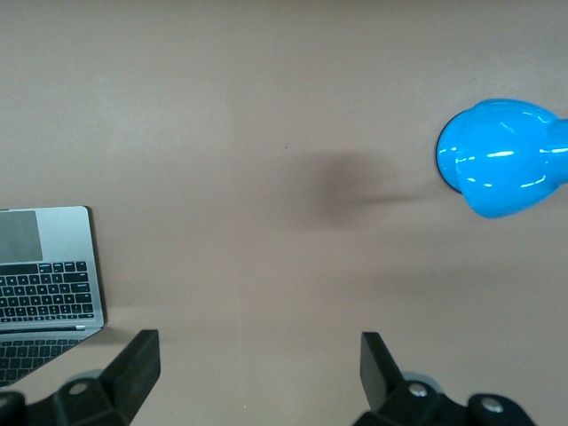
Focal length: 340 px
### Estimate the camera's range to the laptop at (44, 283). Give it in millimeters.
570 millimeters

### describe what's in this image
A wrist camera view of a plain beige surface with part of an open laptop on the left, a glossy blue rounded object at the upper right, and two black gripper fingers at the bottom.

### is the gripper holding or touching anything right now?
No, nothing between the fingers

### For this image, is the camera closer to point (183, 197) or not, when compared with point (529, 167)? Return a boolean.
false

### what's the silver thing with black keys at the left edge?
It's an open laptop, only partly in view.

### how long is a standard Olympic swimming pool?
An Olympic pool is 50 metres long.

